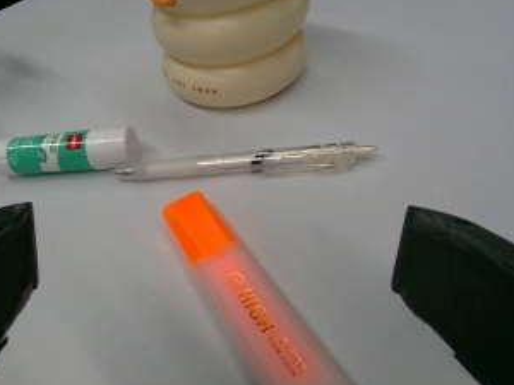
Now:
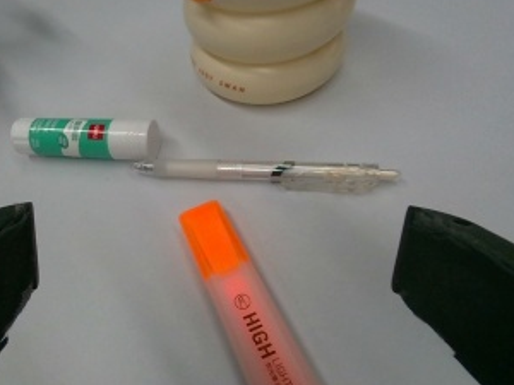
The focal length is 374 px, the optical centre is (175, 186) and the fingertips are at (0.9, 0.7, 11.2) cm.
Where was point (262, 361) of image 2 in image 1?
[263, 336]
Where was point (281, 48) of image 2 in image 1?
[247, 46]
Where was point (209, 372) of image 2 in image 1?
[208, 361]
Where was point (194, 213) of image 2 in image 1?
[177, 204]
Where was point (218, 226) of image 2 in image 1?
[203, 213]
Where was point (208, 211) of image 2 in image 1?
[191, 201]
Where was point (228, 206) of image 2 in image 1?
[212, 197]
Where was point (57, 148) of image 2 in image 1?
[36, 163]
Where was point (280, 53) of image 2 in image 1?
[246, 52]
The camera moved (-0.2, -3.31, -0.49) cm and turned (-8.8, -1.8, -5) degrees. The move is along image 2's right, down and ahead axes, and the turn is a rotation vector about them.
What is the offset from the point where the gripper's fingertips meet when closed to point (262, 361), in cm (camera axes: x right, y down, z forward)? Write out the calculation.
Same point in image 1: (263, 336)
Lens distortion: small
Without the rotation = (263, 336) rotated by (8.8, 1.8, 5) degrees = (260, 281)
Parallax in y = 281 - 361 = -80 px
Pixels from centre = 281 - 186 = 95 px
Depth = (focal length × move down - pixels from centre × move ahead) / parallax = (374 × (-3.31) - 95 × (-0.49)) / (-80) = (-1237.94 - (-46.55)) / (-80) = -1191.39 / (-80) = 14.9 cm
Right of the camera = (x - centre x) × depth / focal length = (262 - 175) × 14.9 / 374 = 3.5 cm
Down from the camera = (y - centre y) × depth / focal length = (361 - 186) × 14.9 / 374 = 7.0 cm
From the fingertips = (right, down, depth) - fingertips = (3.5, 7.0, 14.9) - (0.9, 0.7, 11.2) = (2.6, 6.3, 3.7) cm
Between the fingers? no
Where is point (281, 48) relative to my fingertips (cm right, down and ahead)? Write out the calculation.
Same point in image 1: (247, 46)
Lens distortion: small
Without the rotation = (247, 46) rotated by (8.8, 1.8, 5) degrees = (281, -17)
Parallax in y = -17 - 48 = -65 px
Pixels from centre = -17 - 186 = -203 px
Depth = (focal length × move down - pixels from centre × move ahead) / parallax = (374 × (-3.31) - (-203) × (-0.49)) / (-65) = (-1237.94 - 99.47) / (-65) = -1337.41 / (-65) = 20.6 cm
Right of the camera = (x - centre x) × depth / focal length = (281 - 175) × 20.6 / 374 = 5.8 cm
Down from the camera = (y - centre y) × depth / focal length = (48 - 186) × 20.6 / 374 = -7.6 cm
From the fingertips = (right, down, depth) - fingertips = (5.8, -7.6, 20.6) - (0.9, 0.7, 11.2) = (4.9, -8.3, 9.4) cm
Between the fingers? no
